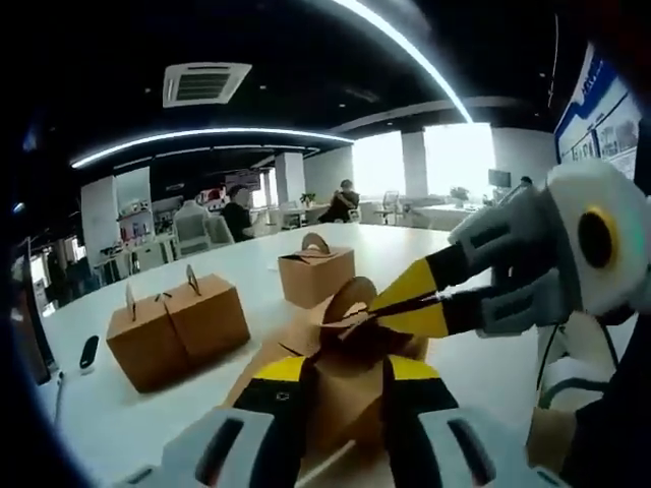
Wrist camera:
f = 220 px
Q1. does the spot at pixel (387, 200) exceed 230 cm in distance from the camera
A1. yes

